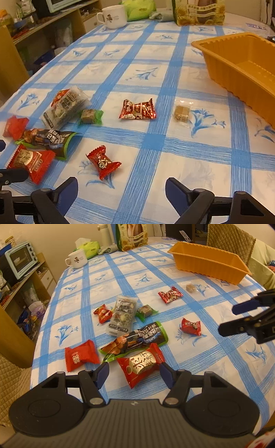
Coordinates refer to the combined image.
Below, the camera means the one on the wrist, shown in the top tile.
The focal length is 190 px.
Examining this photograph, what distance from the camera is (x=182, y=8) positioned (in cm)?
55.6

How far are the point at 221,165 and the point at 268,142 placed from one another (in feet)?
0.292

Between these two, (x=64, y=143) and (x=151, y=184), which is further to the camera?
(x=64, y=143)

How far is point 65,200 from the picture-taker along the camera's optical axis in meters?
0.093

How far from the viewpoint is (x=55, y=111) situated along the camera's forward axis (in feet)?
0.944

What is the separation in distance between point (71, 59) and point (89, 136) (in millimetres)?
319

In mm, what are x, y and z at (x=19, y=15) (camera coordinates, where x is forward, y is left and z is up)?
(990, 778, 697)

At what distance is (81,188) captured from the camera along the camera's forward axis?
0.205 m

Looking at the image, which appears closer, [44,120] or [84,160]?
[84,160]

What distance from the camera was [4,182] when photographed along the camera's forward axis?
6.08 inches

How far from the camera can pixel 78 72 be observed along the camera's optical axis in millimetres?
428

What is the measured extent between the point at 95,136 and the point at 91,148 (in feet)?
0.076

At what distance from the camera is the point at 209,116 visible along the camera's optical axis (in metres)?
0.270

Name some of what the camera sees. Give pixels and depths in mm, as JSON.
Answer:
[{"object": "blue-checked worktop", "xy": [172, 163], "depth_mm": 218}, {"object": "small red candy", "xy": [103, 161], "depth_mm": 212}, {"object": "orange tray", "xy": [273, 82], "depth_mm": 321}]

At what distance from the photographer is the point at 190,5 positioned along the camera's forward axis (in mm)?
548

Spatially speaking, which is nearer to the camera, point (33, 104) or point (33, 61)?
point (33, 104)

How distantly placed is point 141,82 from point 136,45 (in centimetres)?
19.2

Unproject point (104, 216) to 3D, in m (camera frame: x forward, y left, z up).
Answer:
(0.177, 0.034, -0.110)
